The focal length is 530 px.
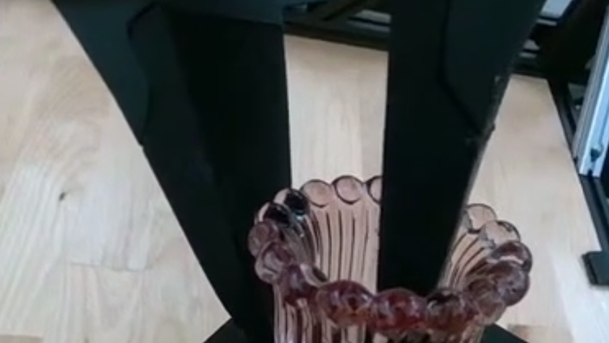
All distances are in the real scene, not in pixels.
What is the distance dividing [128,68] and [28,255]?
0.25 metres

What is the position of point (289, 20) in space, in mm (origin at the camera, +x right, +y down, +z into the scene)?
(-11, -104, 382)

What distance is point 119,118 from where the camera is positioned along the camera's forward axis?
324 mm

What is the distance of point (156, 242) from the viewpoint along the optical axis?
11.42 inches

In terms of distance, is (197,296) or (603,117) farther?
(603,117)

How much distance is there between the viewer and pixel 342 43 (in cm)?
39.4

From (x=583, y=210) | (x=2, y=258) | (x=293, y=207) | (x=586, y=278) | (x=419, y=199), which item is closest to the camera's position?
(x=419, y=199)

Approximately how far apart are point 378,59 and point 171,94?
344 millimetres

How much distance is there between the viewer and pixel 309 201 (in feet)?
0.29

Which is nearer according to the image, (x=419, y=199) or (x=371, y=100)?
(x=419, y=199)

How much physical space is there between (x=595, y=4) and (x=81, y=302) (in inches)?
15.00

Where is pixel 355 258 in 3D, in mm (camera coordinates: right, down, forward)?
(9, 15, 90)

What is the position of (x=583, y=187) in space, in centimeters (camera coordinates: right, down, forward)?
(19.6, 1.2, 37.5)

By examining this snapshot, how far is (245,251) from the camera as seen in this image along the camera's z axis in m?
0.07

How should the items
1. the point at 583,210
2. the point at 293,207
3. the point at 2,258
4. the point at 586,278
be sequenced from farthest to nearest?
the point at 583,210
the point at 586,278
the point at 2,258
the point at 293,207

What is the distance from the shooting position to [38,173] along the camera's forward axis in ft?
0.97

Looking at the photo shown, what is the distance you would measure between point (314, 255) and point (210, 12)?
0.04 m

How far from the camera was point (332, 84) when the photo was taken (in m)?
0.37

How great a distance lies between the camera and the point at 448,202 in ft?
0.21

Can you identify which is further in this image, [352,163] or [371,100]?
[371,100]

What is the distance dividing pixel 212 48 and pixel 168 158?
1.5 cm

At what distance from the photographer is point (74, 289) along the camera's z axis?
268mm

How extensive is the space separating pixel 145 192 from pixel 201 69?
9.97 inches
